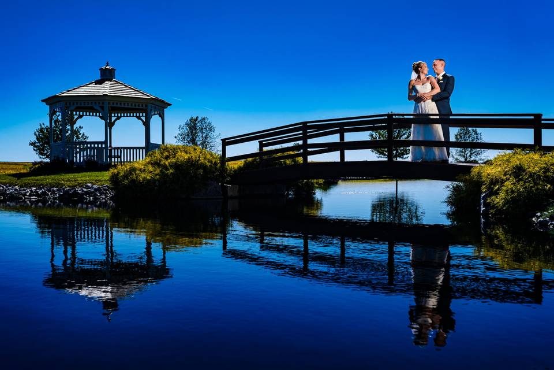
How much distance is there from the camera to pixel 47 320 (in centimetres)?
463

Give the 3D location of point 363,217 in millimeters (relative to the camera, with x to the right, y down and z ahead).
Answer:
(2413, 890, 15023)

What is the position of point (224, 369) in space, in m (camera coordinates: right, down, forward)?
(-0.34, 1.20, 3.53)

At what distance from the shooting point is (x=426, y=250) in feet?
28.2

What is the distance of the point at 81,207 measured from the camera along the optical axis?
62.8 feet

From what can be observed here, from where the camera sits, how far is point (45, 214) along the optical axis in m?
15.7

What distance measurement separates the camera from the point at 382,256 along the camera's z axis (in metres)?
8.03

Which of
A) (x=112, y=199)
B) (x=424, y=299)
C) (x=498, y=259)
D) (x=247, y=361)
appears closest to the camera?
(x=247, y=361)

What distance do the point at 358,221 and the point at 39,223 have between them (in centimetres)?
781

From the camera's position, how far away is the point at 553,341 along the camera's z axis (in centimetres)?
408

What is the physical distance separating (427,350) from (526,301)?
198 cm

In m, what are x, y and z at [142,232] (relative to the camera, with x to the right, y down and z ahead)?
(-2.76, 0.98, 11.12)

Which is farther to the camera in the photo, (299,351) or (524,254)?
(524,254)

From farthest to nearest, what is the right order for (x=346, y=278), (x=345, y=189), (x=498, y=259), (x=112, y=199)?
(x=345, y=189), (x=112, y=199), (x=498, y=259), (x=346, y=278)

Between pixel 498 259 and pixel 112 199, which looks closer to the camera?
pixel 498 259

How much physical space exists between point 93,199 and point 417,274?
19733 mm

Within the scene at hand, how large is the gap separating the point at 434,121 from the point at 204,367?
47.3 feet

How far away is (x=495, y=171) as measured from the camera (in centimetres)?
1412

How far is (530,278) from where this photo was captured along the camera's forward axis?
253 inches

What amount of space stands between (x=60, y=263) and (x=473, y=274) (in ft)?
17.8

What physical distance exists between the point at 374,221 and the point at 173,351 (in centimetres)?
1048

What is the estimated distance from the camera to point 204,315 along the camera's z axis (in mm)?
4762

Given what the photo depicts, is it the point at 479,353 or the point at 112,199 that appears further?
the point at 112,199
